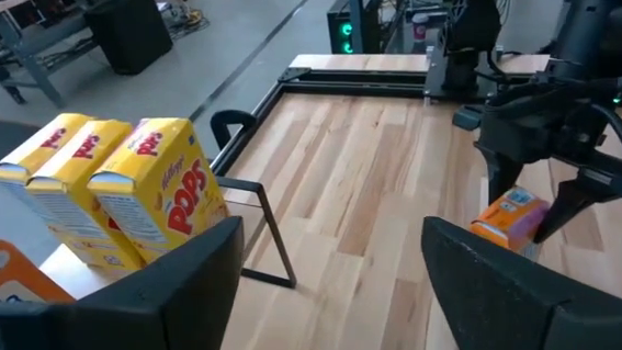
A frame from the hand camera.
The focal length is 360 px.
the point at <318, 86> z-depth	77 cm
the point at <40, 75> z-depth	302 cm
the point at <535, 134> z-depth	26 cm
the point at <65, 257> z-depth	34 cm
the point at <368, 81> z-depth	78 cm
